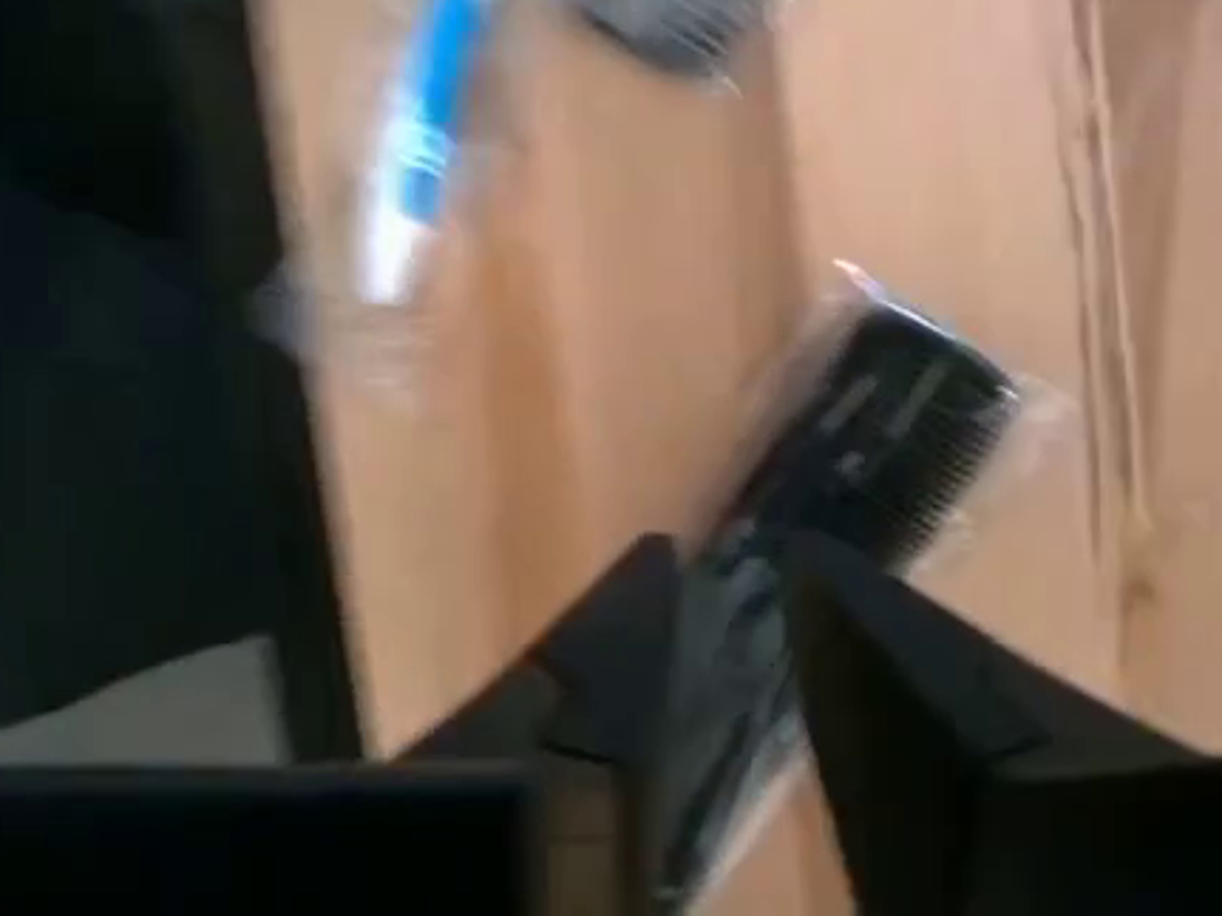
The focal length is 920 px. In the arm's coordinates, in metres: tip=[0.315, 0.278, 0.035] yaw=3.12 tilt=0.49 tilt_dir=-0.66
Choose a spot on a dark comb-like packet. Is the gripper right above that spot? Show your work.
Dark comb-like packet: at (883, 449)
Going straight down, the gripper lands at: (799, 521)
Offset right in the image ≈ 0.012 m
Offset up in the image ≈ 0.010 m
Image right, in the arm's axes = (cos(yaw), sin(yaw)) = (cos(3.12), sin(3.12)) = (-1.000, 0.022)
Image up, in the arm's axes = (-sin(yaw), cos(yaw)) = (-0.022, -1.000)
Move = offset right × image right + offset up × image up = 0.012 × (-1.000, 0.022) + 0.010 × (-0.022, -1.000) = (-0.012, -0.010) m
New position = tip + move = (0.315, 0.278) + (-0.012, -0.010) = (0.303, 0.268) m
Length of the move = √((-0.012)² + (-0.010)²) = 0.016 m
Lined up (within 0.02 m)? 0.016 < 0.02, so yes
